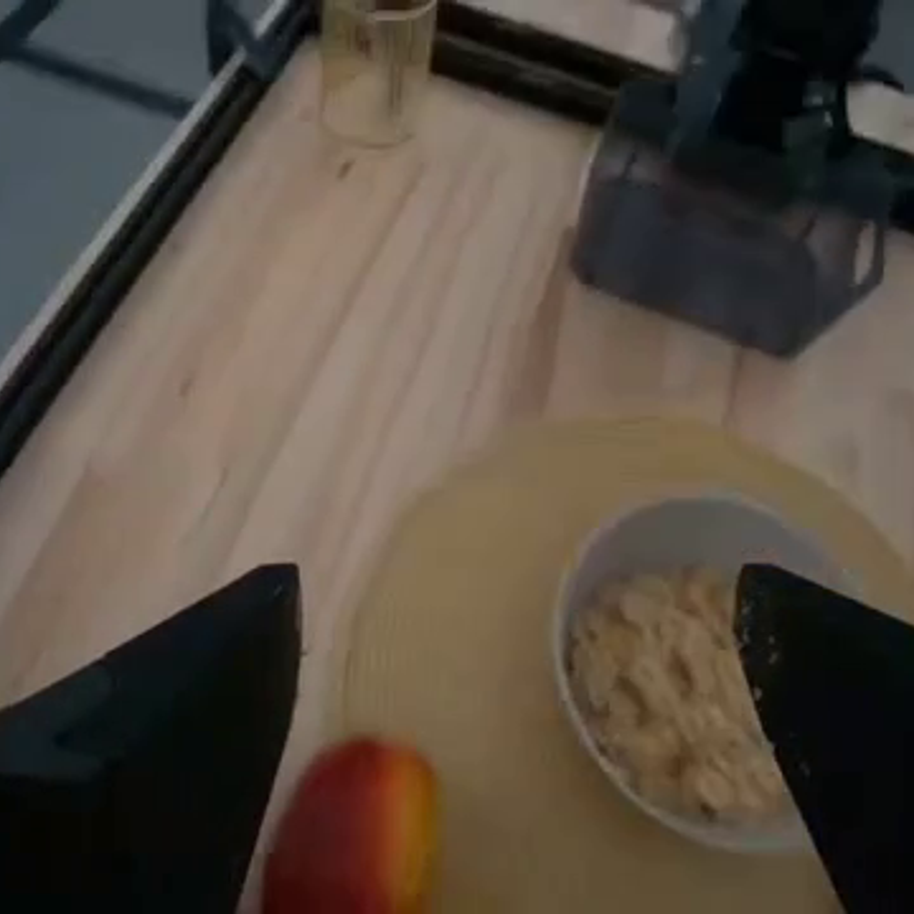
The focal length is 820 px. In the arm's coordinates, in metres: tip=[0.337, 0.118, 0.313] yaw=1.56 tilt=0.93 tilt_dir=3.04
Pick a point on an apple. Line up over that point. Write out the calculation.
Apple: pixel (351, 826)
Spot straight below the gripper: (413, 866)
Offset right in the image ≈ -0.025 m
Offset up in the image ≈ 0.013 m
Image right, in the arm's axes = (cos(yaw), sin(yaw)) = (cos(1.56), sin(1.56)) = (0.011, 1.000)
Image up, in the arm's axes = (-sin(yaw), cos(yaw)) = (-1.000, 0.011)
Move = offset right · image right + offset up · image up = -0.025 · (0.011, 1.000) + 0.013 · (-1.000, 0.011) = (-0.013, -0.025) m
Goal = tip + move = (0.337, 0.118) + (-0.013, -0.025) = (0.324, 0.093) m
Distance to move = √((-0.013)² + (-0.025)²) = 0.028 m
Lined up to begin with (within 0.02 m)? 0.028 ≥ 0.02, so no
